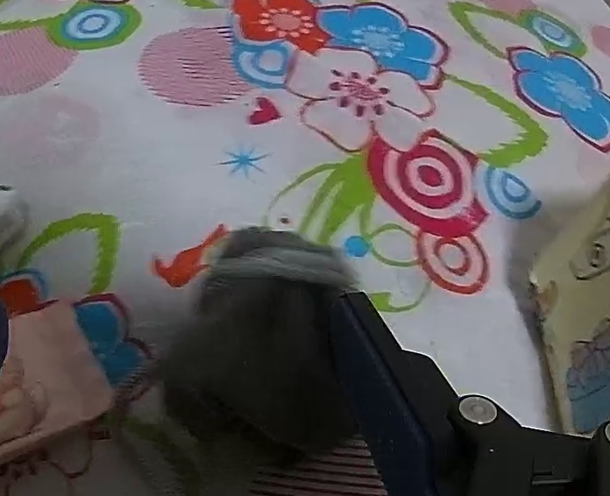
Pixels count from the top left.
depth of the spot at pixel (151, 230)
Approximately 0.17 meters.
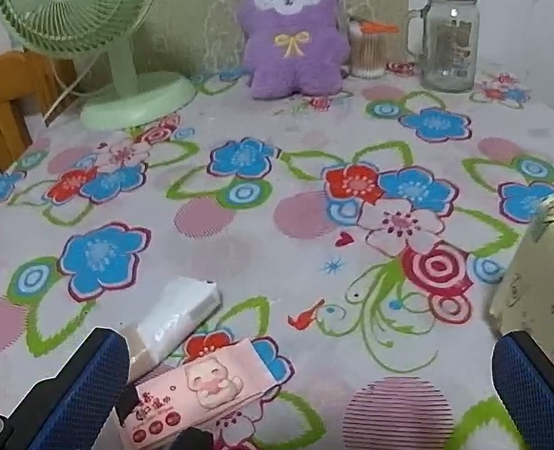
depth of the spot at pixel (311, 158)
Approximately 0.42 meters.
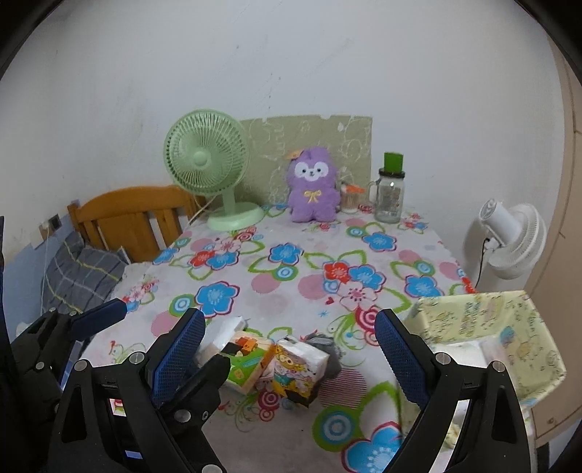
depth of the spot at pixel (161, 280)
Approximately 0.41 meters.
